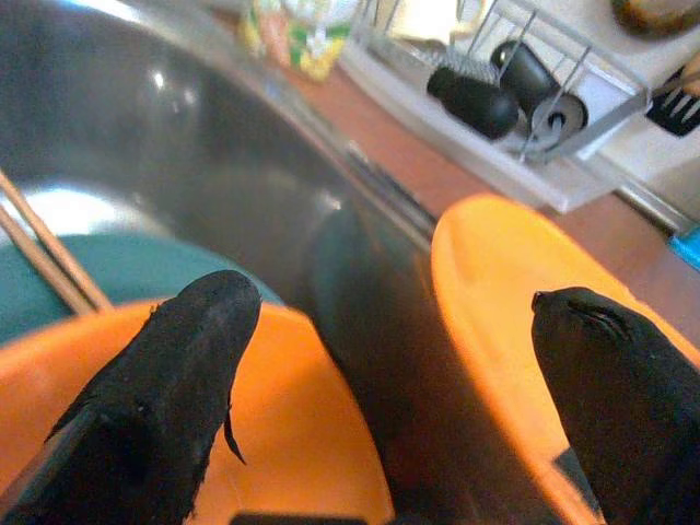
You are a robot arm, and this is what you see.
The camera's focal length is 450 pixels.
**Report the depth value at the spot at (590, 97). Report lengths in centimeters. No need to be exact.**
54 cm.

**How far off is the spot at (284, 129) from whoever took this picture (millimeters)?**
273 mm.

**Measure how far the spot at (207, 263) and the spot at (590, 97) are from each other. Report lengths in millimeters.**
520 mm.

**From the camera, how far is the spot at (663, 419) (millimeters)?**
63 mm.

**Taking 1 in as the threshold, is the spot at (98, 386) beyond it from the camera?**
Yes.

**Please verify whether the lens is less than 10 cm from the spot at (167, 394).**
Yes.

